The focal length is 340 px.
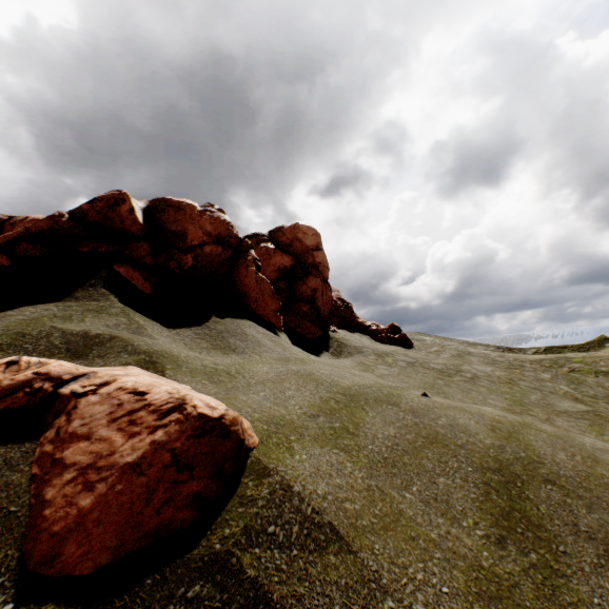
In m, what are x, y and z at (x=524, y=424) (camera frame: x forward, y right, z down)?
(9.70, 6.40, 3.50)

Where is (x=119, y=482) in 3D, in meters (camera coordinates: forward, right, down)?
(3.76, -2.06, 1.99)

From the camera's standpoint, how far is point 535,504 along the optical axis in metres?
5.98

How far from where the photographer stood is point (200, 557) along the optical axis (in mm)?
3345

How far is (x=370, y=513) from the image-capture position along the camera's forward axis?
4.51 m

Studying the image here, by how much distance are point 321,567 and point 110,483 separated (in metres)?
2.48

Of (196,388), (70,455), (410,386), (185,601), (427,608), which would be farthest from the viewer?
(410,386)

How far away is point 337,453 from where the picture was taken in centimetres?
564

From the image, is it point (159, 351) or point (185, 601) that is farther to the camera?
point (159, 351)

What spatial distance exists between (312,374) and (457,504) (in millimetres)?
4486

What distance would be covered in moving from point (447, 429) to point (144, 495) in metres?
6.43

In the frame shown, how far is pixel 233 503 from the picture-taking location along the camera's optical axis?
3.94 m

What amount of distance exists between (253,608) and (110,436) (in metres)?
2.64

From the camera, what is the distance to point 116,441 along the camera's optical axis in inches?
167

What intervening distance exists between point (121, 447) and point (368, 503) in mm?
3380

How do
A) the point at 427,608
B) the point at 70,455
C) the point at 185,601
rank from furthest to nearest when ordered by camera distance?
the point at 70,455
the point at 427,608
the point at 185,601

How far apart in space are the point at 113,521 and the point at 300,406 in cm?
398

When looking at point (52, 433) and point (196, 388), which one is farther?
point (196, 388)

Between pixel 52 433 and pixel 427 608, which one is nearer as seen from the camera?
pixel 427 608

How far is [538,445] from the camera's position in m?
8.16

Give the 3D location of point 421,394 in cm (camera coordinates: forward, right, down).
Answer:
(1067, 375, 288)

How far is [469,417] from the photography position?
884cm

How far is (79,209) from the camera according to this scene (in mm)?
13344
